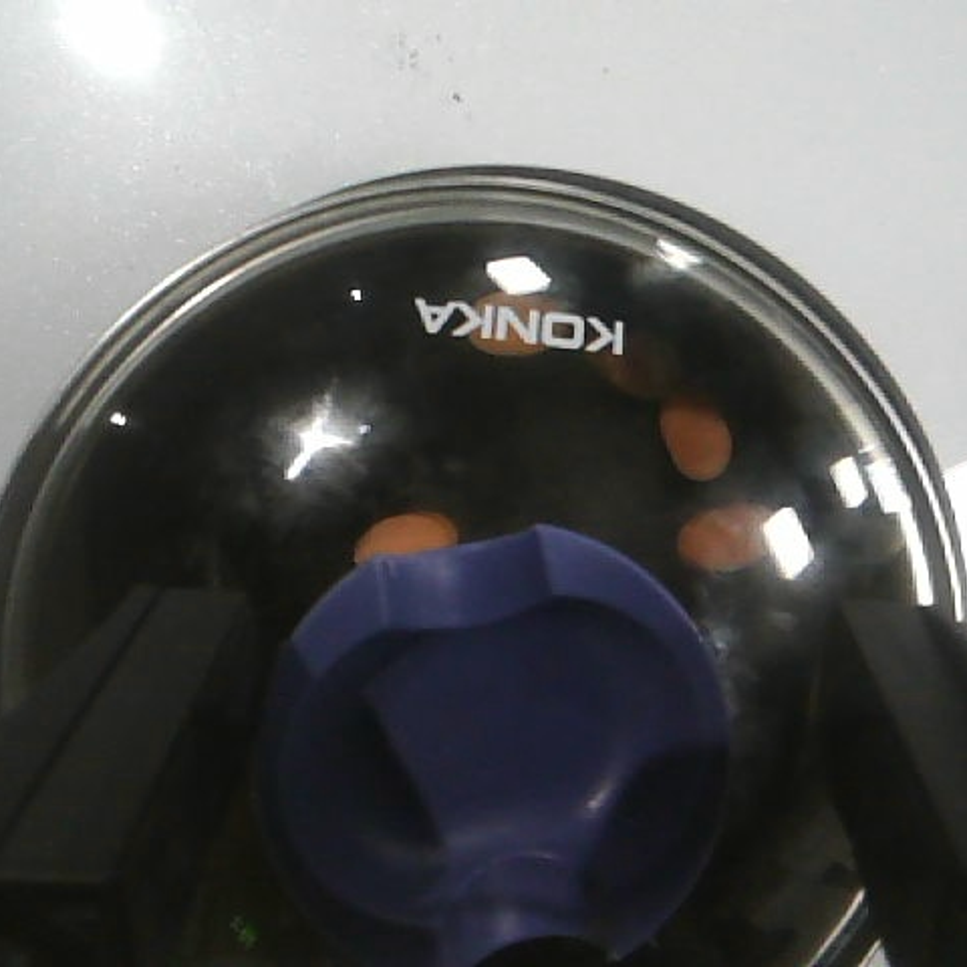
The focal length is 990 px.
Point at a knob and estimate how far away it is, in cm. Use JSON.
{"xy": [498, 748], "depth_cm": 9.4}
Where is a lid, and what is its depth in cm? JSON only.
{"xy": [498, 325], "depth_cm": 16.7}
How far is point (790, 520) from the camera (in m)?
0.17
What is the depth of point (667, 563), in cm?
16.6
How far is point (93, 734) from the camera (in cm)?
8.0
